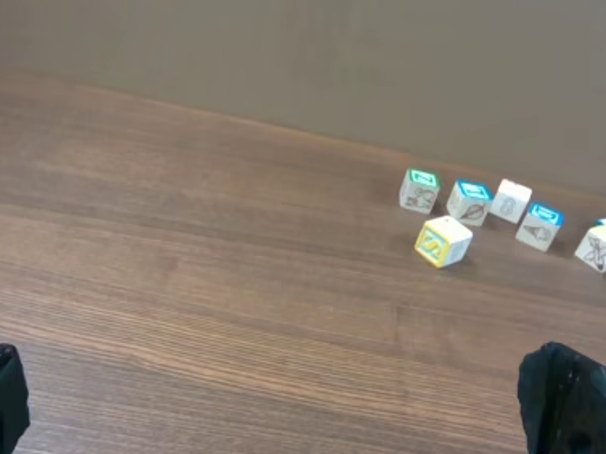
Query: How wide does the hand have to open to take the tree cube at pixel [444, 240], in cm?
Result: about 4.1cm
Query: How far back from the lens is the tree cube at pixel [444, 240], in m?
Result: about 0.426m
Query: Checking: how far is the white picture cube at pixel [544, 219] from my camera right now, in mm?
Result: about 484mm
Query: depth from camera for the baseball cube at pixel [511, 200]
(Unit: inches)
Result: about 20.4in
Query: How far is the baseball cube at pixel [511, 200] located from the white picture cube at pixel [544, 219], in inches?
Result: about 1.6in
